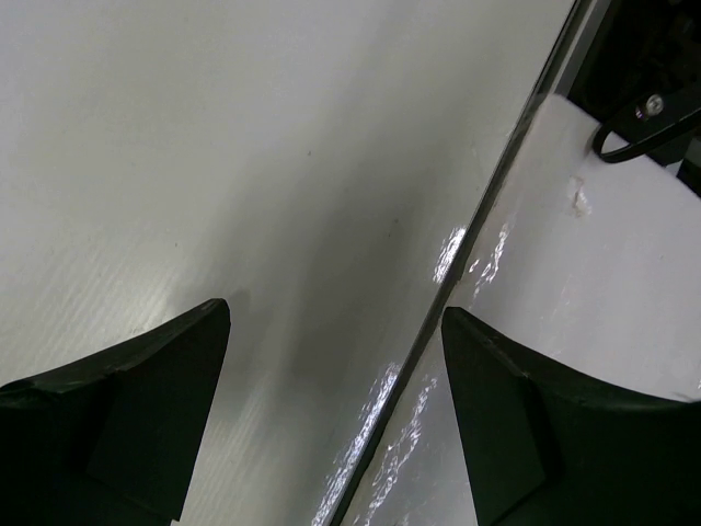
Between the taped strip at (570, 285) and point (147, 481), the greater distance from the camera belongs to the taped strip at (570, 285).
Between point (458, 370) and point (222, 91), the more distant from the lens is point (222, 91).
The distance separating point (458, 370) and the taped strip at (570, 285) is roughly 11.7 cm.
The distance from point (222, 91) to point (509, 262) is 15.2 cm.
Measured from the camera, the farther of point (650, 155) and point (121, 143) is point (650, 155).
